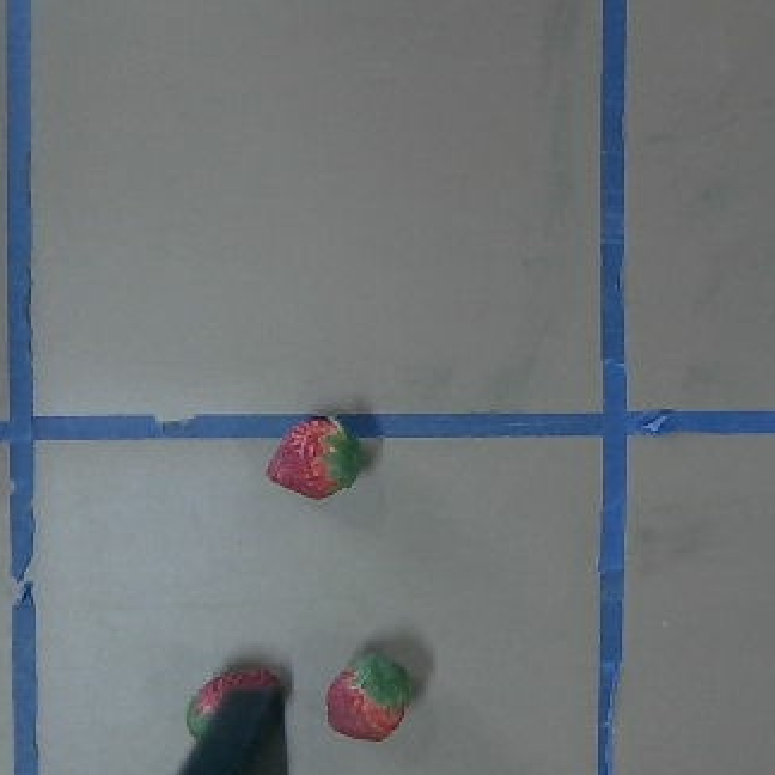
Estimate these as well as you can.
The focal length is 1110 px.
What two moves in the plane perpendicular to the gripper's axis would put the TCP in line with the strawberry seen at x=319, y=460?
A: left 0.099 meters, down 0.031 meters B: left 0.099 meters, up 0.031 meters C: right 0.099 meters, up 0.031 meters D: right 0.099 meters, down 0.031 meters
A
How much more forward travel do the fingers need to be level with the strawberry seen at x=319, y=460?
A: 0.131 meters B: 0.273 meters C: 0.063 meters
B
